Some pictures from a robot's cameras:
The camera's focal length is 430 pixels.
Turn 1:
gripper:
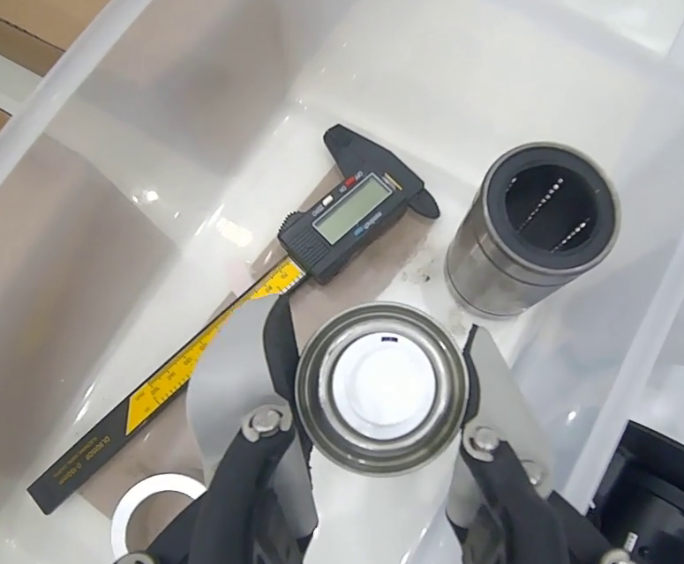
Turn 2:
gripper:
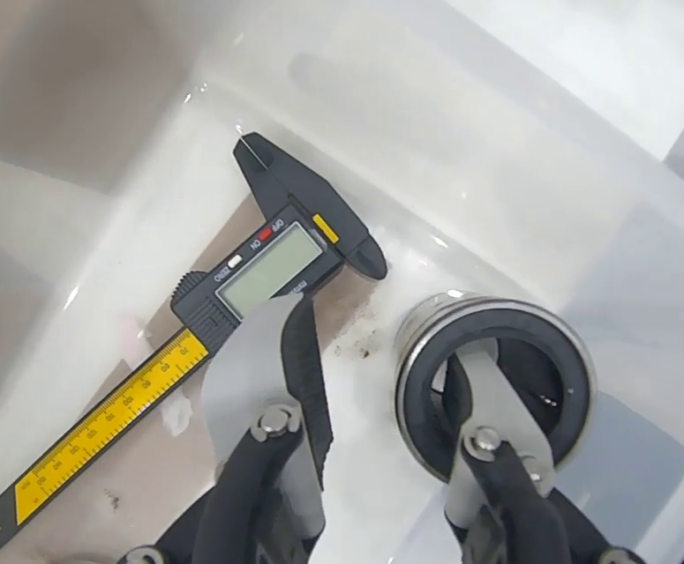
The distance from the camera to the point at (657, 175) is 2.8 inches.
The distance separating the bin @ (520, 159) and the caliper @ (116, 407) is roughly 6.3 inches.
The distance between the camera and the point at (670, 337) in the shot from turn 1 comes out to 34.7 inches.
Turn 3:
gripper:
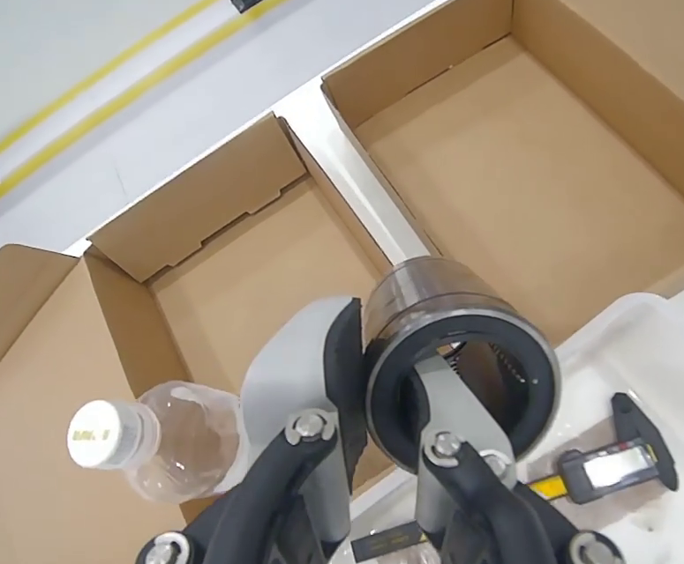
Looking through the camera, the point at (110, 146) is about 76.6 inches away.
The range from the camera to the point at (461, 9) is 16.1 inches.
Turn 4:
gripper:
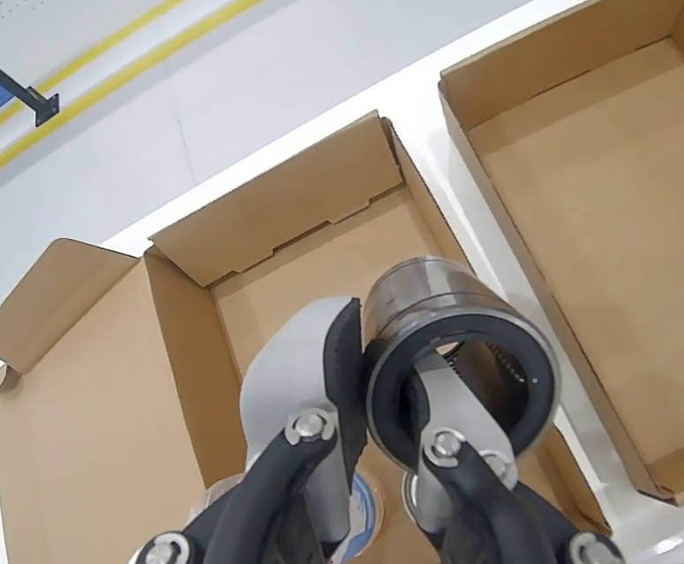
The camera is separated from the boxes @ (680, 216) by 11.4 inches.
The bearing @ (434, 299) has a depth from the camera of 4.7 inches.
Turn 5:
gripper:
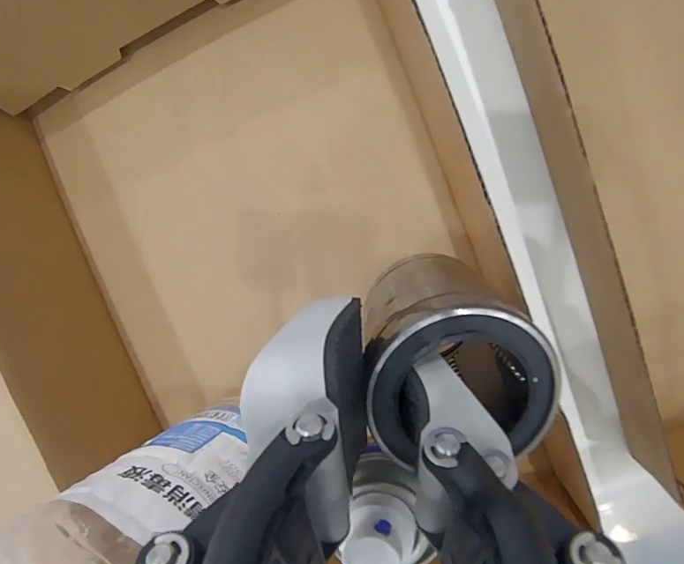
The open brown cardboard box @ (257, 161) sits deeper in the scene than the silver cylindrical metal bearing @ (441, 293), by 4.3 inches.
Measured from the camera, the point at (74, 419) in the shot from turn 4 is 14.6 inches away.
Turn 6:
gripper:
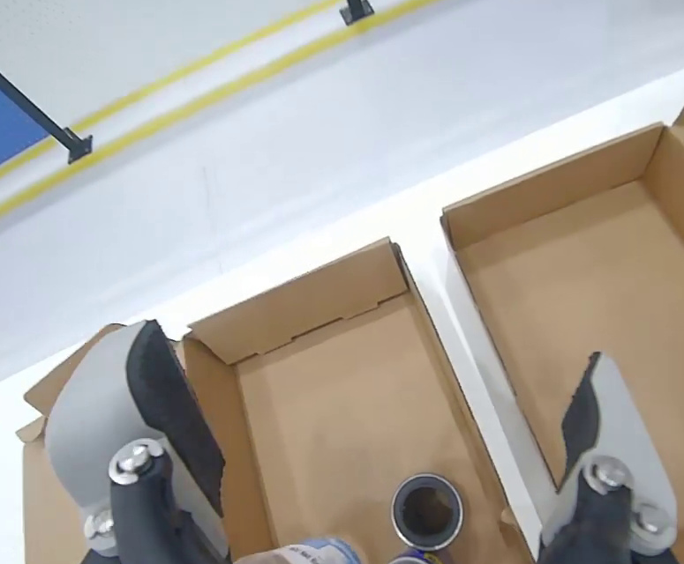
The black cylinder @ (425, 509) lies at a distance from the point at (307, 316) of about 8.3 inches.
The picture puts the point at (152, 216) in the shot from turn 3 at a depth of 16.4 inches.
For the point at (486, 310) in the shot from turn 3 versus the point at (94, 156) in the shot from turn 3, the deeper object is the point at (94, 156) in the shot from turn 3.
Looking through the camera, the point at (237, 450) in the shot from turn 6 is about 15.3 inches away.
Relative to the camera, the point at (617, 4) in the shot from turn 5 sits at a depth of 7.6 inches.
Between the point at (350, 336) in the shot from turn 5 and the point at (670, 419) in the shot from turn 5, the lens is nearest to the point at (350, 336) in the shot from turn 5.
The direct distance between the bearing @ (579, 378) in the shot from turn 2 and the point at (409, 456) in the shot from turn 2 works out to 3.3 inches.
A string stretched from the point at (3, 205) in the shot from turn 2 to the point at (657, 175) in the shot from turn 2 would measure 6.8 inches.
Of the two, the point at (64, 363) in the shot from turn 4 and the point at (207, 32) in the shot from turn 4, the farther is the point at (207, 32) in the shot from turn 4.
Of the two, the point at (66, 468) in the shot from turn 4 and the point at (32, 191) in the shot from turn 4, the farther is the point at (32, 191) in the shot from turn 4.
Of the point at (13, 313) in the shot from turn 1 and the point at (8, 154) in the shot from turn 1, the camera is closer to the point at (8, 154) in the shot from turn 1.
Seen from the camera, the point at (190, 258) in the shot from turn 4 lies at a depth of 14.7 inches.
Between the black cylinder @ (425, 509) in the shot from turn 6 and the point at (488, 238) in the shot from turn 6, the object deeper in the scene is the point at (488, 238) in the shot from turn 6.
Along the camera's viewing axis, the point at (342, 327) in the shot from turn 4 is 4.6 inches out.
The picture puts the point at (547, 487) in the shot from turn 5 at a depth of 7.4 inches.
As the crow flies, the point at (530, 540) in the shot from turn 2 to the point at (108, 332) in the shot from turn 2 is 6.6 inches.
